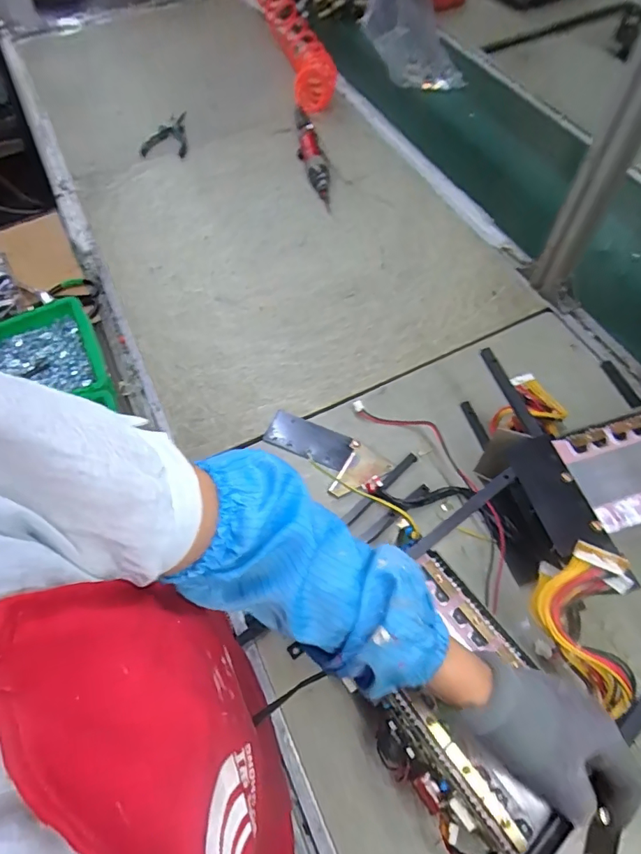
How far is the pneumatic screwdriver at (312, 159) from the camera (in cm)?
91.0
